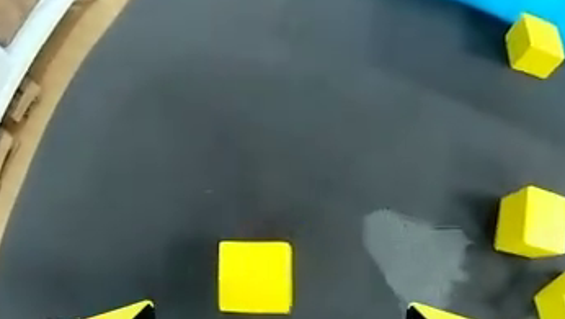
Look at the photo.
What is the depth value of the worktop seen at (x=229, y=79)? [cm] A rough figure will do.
It's 20 cm away.
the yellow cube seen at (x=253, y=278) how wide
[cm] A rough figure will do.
3 cm, roughly.
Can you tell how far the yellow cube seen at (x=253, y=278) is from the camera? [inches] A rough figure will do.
It's about 6 in away.
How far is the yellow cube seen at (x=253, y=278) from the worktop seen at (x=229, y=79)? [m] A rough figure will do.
About 0.12 m.
